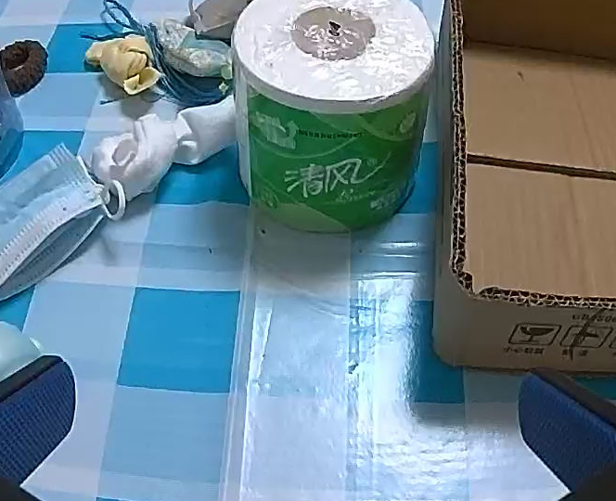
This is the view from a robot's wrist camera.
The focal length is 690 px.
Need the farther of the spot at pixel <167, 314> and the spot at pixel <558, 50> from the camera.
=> The spot at pixel <558, 50>
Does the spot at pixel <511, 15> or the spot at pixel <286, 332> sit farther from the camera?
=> The spot at pixel <511, 15>
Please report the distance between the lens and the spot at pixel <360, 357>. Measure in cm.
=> 33.7 cm
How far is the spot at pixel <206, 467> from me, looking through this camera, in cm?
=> 30.4 cm
